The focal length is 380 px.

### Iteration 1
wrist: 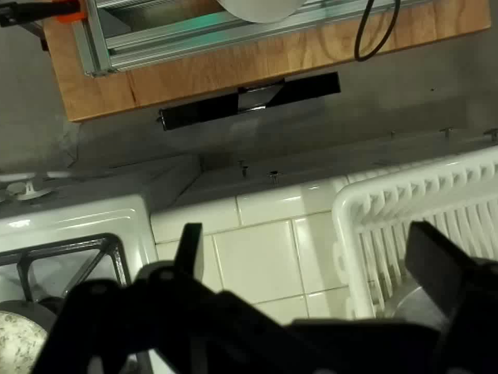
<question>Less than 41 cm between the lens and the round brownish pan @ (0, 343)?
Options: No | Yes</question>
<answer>No</answer>
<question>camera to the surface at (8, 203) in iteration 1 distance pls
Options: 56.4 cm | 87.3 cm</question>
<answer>56.4 cm</answer>

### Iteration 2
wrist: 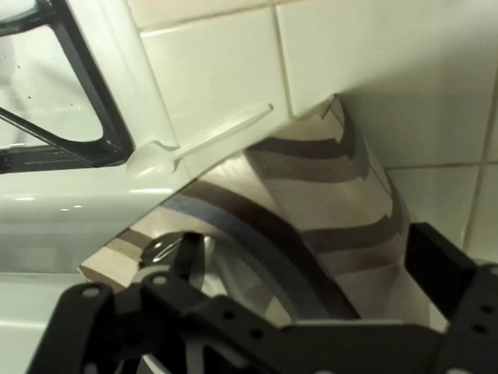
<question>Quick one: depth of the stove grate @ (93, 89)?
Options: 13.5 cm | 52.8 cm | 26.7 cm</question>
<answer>26.7 cm</answer>
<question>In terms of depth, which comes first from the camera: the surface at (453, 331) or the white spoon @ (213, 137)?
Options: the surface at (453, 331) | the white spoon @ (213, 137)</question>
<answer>the surface at (453, 331)</answer>
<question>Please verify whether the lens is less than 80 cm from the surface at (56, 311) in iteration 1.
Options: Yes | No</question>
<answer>Yes</answer>

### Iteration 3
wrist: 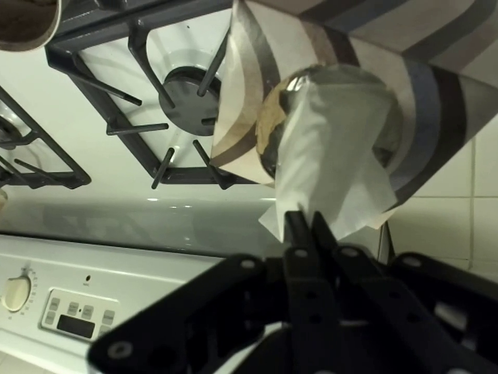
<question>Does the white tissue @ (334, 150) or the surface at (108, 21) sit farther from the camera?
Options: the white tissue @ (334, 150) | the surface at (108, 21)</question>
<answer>the surface at (108, 21)</answer>
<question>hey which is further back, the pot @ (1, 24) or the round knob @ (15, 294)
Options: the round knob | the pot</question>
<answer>the round knob</answer>
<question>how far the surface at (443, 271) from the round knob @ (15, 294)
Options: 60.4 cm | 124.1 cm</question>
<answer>60.4 cm</answer>

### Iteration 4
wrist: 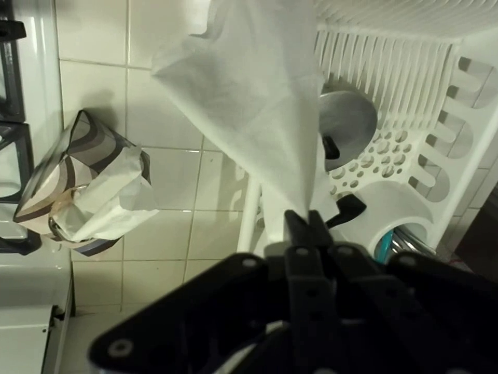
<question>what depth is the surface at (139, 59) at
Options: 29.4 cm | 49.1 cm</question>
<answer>49.1 cm</answer>
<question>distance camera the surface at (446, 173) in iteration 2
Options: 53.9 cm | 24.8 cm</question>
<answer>24.8 cm</answer>
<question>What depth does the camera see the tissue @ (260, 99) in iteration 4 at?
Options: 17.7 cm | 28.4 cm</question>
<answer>17.7 cm</answer>

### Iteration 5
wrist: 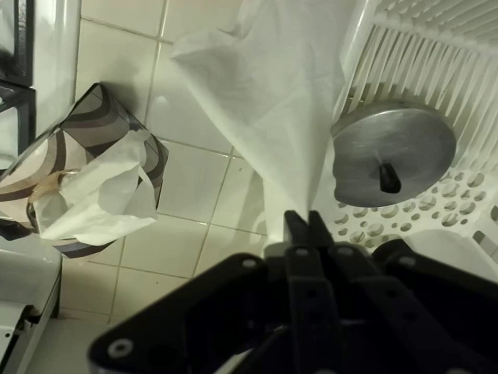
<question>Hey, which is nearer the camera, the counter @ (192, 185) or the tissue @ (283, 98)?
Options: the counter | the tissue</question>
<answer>the tissue</answer>

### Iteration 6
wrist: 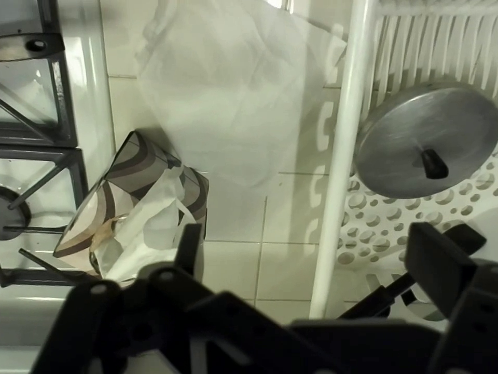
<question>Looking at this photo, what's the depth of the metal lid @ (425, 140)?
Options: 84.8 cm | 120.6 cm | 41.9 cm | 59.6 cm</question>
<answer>41.9 cm</answer>
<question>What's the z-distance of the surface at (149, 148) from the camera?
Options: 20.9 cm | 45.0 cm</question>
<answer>45.0 cm</answer>
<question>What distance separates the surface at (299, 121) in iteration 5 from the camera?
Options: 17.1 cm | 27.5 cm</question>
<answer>17.1 cm</answer>
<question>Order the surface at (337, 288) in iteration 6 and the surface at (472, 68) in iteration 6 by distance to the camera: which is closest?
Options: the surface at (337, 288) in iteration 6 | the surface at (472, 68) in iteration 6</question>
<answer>the surface at (472, 68) in iteration 6</answer>
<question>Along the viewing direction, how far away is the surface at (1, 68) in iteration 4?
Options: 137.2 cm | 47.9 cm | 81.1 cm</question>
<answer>47.9 cm</answer>
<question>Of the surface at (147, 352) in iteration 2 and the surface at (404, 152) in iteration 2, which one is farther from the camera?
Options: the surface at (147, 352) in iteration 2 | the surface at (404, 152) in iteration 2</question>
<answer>the surface at (404, 152) in iteration 2</answer>
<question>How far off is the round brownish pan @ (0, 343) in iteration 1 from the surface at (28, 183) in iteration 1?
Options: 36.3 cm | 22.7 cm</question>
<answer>22.7 cm</answer>
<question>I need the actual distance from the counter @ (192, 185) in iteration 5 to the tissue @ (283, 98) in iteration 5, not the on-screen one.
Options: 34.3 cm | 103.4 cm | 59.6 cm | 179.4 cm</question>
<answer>34.3 cm</answer>
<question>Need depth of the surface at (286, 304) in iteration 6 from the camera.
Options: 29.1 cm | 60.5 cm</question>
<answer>60.5 cm</answer>
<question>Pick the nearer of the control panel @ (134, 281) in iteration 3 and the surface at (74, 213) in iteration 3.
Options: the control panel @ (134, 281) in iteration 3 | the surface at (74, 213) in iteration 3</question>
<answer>the control panel @ (134, 281) in iteration 3</answer>
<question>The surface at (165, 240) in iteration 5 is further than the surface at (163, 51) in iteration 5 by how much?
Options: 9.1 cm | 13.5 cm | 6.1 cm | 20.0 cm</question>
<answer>13.5 cm</answer>
